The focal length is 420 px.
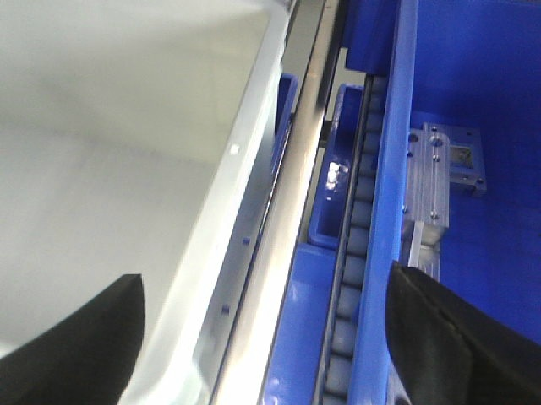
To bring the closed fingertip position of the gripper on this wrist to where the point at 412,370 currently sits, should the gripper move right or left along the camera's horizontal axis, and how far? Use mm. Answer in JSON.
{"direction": "right", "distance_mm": 36}

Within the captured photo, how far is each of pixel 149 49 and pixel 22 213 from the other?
0.733 ft

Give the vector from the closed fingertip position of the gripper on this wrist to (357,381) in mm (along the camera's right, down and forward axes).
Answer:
(46, 76, 114)

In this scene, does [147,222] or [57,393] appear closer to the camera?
[57,393]

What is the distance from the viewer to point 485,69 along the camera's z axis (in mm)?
504

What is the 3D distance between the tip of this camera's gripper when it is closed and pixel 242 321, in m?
0.295

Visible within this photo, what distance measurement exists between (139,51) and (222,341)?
272mm

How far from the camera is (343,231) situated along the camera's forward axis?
1.598 ft

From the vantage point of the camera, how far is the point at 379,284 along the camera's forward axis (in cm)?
25.8

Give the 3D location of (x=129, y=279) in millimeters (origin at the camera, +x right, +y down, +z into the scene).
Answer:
(-40, 25, 118)

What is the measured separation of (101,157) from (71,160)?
33 millimetres

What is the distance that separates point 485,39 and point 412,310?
17.86 inches

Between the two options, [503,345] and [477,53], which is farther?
[477,53]

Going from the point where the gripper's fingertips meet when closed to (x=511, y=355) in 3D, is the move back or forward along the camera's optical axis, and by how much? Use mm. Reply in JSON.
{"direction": "back", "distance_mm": 41}

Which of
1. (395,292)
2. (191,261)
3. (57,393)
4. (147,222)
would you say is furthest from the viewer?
(147,222)

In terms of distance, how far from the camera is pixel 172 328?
20.8 cm

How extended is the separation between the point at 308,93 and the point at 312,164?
0.355 ft

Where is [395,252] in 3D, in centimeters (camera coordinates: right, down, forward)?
(7.8, 4.0, 27.1)

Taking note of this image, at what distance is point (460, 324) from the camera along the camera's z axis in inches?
3.73

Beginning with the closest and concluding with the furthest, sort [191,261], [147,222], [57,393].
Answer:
[57,393] → [191,261] → [147,222]

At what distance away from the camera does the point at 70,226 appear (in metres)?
0.436

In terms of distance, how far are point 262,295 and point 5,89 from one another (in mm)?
362

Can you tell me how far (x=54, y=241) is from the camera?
1.396ft

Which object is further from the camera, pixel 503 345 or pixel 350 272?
pixel 350 272

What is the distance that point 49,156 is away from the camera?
1.574 ft

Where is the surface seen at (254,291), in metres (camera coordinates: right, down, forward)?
(-0.018, 0.101, 0.417)

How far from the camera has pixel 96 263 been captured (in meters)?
0.416
